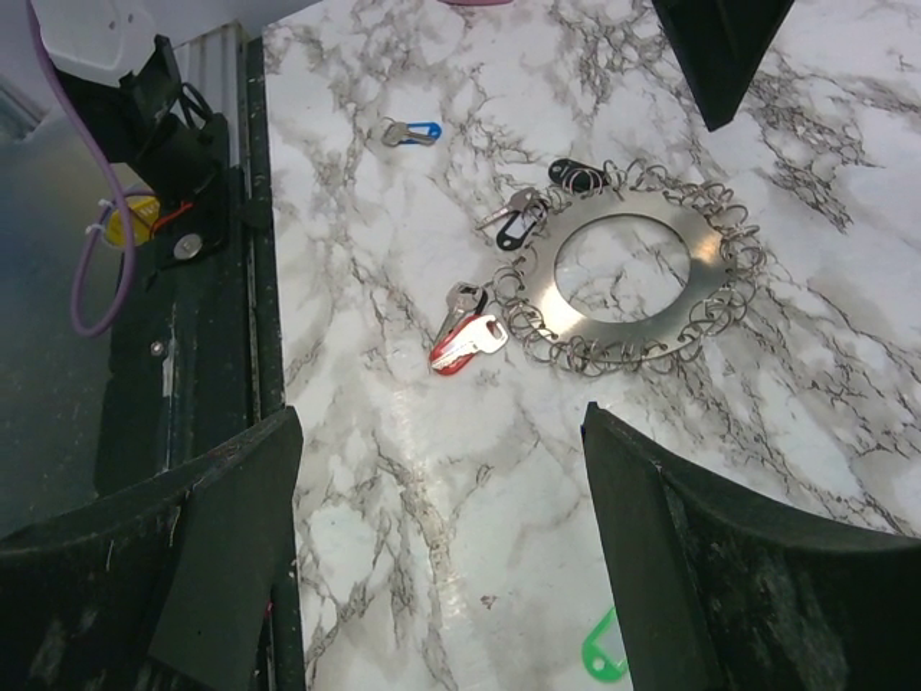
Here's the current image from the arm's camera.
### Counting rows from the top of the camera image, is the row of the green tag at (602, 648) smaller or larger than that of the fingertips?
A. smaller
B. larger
B

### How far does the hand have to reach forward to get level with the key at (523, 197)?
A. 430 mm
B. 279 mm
B

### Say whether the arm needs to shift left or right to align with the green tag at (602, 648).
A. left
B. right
B

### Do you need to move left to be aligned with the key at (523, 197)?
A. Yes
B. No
B

